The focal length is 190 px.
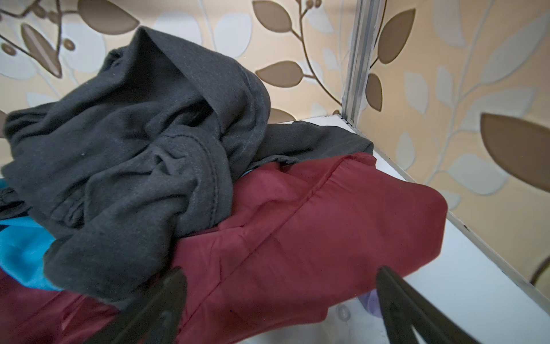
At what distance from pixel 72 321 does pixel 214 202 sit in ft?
0.439

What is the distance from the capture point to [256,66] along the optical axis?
42.2 centimetres

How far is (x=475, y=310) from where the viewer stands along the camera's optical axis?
7.25 inches

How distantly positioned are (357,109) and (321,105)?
94mm

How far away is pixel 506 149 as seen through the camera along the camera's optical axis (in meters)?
0.229

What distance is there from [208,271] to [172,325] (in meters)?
0.040

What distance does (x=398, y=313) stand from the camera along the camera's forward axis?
0.258 ft

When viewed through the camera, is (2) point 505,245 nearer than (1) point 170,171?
No

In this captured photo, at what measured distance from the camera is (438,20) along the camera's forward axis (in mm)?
285

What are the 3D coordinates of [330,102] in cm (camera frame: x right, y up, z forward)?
(13.0, 15.8, 50.1)

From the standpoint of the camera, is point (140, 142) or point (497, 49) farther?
point (497, 49)

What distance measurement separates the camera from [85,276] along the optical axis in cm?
10.6

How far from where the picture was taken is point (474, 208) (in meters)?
0.271

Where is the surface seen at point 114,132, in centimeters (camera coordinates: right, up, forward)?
(-12.2, 2.4, 14.1)

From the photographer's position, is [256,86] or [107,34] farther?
[107,34]

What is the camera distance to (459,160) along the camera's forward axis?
0.930 feet

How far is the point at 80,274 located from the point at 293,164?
0.168m

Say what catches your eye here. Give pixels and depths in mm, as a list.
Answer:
- crumpled dark grey garment [134,149]: 145 mm
